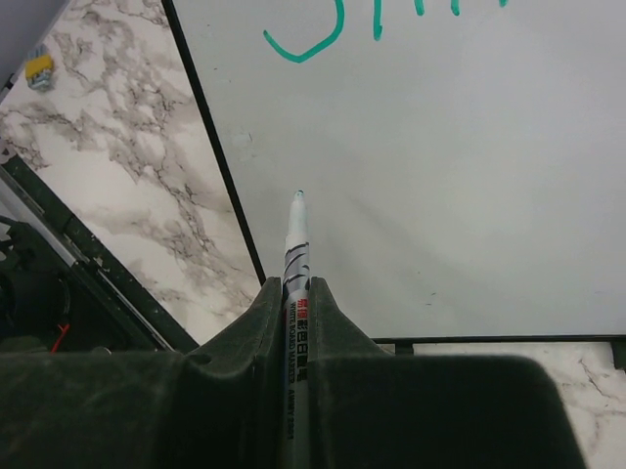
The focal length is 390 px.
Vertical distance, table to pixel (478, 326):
1.2 in.
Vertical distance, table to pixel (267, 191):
4.1 in.
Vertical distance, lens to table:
12.6 in.
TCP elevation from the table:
6.9 in.
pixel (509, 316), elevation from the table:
1.4 in.
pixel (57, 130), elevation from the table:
0.0 in.
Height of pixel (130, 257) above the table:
0.0 in.
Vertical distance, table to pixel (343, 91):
5.4 in.
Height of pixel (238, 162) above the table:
4.6 in.
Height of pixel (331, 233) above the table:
3.2 in.
